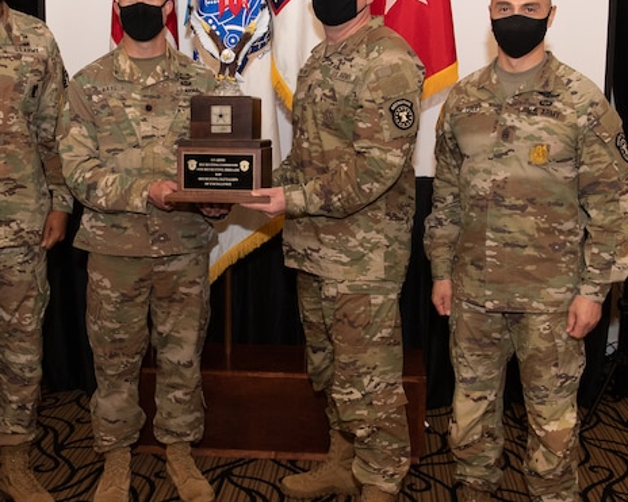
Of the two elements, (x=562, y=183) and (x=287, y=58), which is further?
(x=287, y=58)

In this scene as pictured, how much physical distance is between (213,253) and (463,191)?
110 centimetres

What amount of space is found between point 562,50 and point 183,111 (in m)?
1.64

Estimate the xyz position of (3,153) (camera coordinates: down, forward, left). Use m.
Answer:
(-0.30, 2.45, 0.96)

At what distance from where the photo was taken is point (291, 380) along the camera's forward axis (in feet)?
9.70

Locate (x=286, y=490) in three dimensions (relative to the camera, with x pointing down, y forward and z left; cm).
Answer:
(80, 274, 9)

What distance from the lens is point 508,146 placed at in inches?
86.6

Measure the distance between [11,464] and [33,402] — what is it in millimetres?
221

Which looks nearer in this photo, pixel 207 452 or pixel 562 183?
pixel 562 183

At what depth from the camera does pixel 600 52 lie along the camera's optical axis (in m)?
3.27

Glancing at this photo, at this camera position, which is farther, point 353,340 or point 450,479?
point 450,479

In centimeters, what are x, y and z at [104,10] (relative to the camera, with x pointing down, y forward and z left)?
(-100, 331, 87)

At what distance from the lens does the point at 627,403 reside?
3706 millimetres

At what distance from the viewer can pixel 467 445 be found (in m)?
2.39

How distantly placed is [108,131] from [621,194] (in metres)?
1.49

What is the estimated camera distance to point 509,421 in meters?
3.50

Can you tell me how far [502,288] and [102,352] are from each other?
4.12ft

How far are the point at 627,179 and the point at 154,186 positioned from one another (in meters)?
1.32

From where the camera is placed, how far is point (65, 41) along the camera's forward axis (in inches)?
132

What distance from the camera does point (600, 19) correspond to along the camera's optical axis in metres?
3.25

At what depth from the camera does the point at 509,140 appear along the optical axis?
7.21ft
